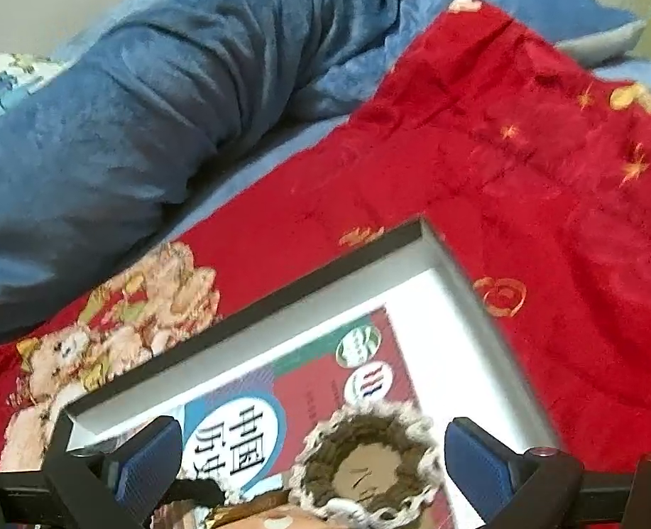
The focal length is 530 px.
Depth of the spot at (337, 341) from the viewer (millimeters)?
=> ~331 millimeters
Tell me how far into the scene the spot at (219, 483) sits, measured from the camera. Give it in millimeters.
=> ~279 millimeters
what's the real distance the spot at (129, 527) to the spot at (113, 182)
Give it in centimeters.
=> ~66.1 centimeters
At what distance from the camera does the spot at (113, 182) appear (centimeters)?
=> ~65.8 centimeters
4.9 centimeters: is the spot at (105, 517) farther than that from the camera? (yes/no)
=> yes
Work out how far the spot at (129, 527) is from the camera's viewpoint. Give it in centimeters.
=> ~6.5 centimeters
